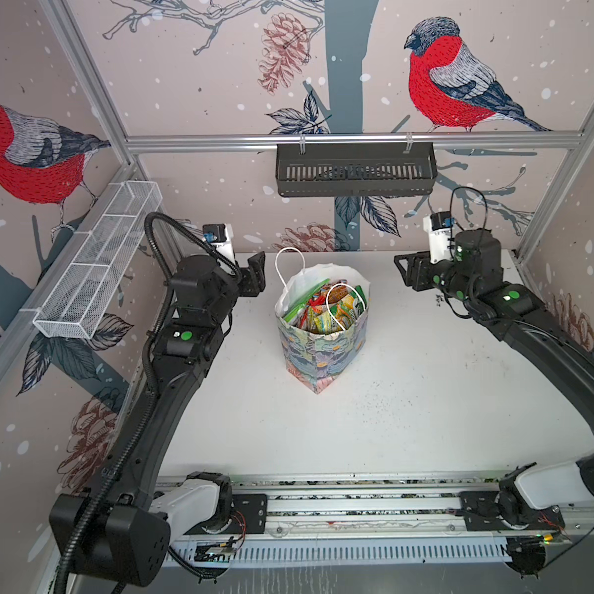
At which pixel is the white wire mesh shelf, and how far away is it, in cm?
(73, 309), 71.0 cm
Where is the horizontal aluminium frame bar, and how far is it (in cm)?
(280, 142), 93.2 cm
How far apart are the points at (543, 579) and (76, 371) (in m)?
1.042
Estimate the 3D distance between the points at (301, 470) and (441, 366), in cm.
44.2
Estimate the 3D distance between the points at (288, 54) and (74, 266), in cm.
65.4
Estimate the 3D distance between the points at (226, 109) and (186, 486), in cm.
84.2
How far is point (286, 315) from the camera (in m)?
0.824
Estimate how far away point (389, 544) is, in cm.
71.7
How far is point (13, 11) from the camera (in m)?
0.697
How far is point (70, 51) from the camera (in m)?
0.768
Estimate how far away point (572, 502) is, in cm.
54.0
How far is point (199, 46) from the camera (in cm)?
80.5
